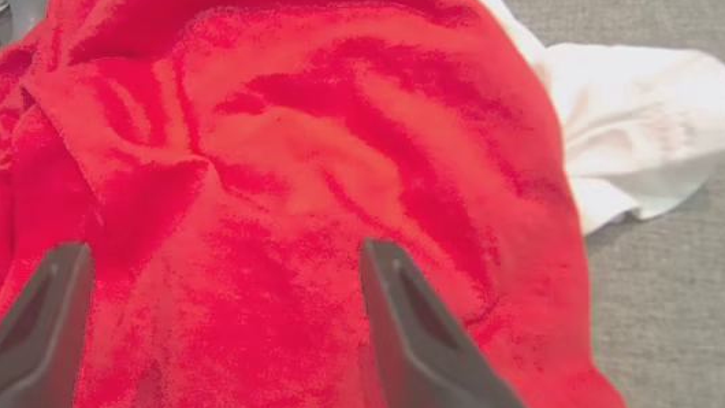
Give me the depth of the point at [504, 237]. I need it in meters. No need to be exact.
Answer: Somewhere near 0.15 meters.
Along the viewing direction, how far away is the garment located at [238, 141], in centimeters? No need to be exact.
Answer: Maybe 15 centimeters.
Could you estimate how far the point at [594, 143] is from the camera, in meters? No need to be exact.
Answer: It's about 0.17 meters away.
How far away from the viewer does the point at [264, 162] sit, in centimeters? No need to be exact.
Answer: It's about 14 centimeters away.
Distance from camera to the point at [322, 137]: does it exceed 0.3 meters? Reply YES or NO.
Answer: NO
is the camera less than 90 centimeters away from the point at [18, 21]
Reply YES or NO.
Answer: YES
